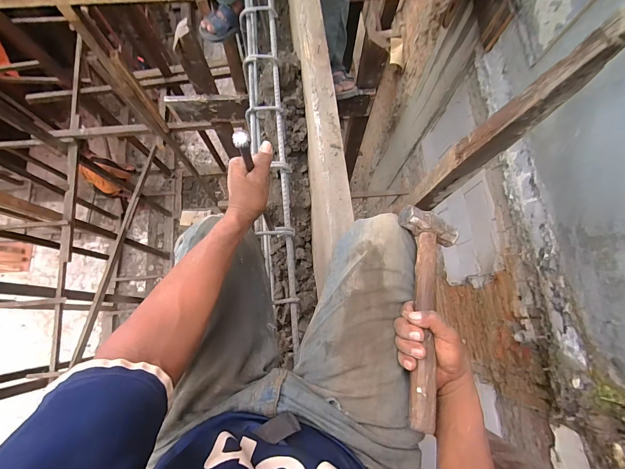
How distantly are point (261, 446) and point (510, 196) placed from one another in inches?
55.82

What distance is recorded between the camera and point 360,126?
56.22 inches

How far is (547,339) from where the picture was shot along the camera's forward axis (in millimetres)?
1189

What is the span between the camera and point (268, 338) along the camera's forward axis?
485 mm

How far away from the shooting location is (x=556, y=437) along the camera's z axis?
1166 millimetres

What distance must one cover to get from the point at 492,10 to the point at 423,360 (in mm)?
1575

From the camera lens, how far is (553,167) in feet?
3.564

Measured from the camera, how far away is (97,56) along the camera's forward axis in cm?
147.1

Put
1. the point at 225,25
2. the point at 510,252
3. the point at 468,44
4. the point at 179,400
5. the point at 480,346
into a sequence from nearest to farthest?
the point at 179,400 → the point at 225,25 → the point at 510,252 → the point at 468,44 → the point at 480,346

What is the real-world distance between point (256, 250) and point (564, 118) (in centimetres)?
114.7

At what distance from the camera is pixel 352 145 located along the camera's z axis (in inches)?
60.26

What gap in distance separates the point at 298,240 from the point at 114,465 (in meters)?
0.689

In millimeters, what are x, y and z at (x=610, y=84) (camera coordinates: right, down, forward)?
(865, -435, 887)

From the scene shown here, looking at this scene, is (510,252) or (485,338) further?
(485,338)

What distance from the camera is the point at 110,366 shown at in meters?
0.280

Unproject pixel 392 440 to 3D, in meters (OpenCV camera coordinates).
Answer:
(0.100, 0.259, 0.384)

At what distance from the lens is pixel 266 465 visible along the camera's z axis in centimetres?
29.8

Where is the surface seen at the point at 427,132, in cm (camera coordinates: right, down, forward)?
(80.9, -71.6, 215.5)

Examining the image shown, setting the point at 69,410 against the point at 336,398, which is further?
the point at 336,398

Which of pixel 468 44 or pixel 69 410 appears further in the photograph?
pixel 468 44

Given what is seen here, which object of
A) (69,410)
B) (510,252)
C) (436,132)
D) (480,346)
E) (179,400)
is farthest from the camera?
(436,132)

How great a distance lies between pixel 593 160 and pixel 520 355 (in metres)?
0.899

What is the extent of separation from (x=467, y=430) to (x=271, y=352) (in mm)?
280
